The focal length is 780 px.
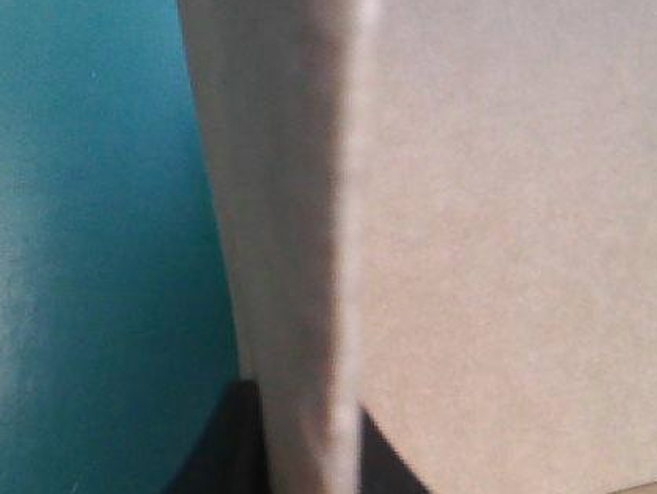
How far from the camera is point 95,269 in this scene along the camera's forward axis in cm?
26.1

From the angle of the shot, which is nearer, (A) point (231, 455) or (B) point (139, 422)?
(A) point (231, 455)

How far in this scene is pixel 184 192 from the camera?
0.265 metres

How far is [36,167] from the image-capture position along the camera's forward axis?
0.846 ft

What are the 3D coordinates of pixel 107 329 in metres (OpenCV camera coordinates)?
(-0.075, 0.028, 0.262)

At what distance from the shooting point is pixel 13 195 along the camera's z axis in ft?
0.843

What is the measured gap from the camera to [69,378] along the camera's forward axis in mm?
261

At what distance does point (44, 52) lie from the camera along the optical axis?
25.7 cm

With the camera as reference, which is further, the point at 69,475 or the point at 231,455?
the point at 69,475

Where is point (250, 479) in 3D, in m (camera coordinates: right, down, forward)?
(-0.009, 0.026, 0.088)

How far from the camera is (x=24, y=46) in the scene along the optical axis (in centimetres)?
25.6

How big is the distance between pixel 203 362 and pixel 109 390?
0.033 meters

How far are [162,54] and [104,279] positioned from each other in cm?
8.0

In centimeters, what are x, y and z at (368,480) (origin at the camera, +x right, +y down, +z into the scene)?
(0.4, 2.6, 8.6)

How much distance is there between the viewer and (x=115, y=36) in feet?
0.854

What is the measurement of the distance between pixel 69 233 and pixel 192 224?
41 mm

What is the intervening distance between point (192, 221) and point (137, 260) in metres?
0.023

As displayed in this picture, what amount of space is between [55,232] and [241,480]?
19.4 cm

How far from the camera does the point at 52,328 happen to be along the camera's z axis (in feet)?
0.852

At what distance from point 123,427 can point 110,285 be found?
0.049m
